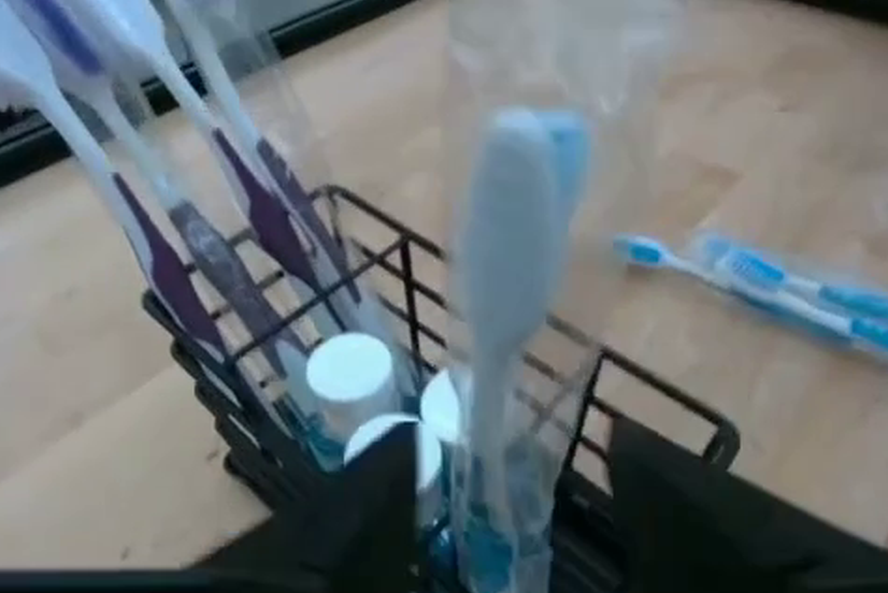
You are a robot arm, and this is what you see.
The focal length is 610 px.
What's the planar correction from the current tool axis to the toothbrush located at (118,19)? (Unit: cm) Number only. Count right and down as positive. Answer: (-9.1, -7.7)
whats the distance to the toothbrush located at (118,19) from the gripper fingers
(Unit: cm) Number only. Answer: 13.5
